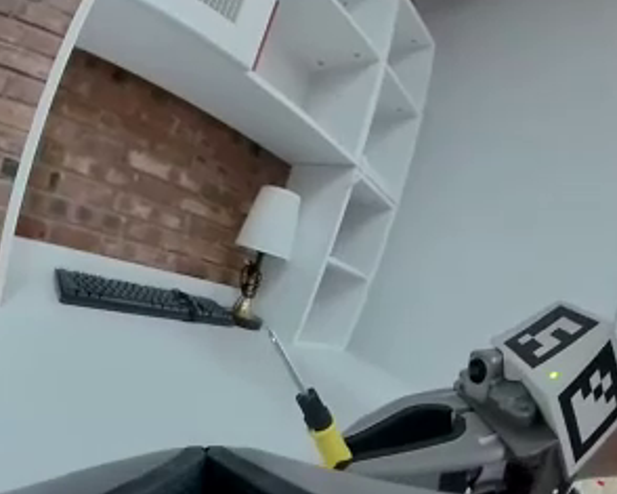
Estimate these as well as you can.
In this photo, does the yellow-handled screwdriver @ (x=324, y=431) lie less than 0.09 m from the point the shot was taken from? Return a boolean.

false

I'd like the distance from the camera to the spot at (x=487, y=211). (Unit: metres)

1.224 m

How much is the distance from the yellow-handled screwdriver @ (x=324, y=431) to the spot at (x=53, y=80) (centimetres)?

51.5 cm

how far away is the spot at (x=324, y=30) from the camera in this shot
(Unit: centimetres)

82.1 cm

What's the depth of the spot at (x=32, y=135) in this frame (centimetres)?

31.7 cm

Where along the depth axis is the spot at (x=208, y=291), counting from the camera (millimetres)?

870 mm

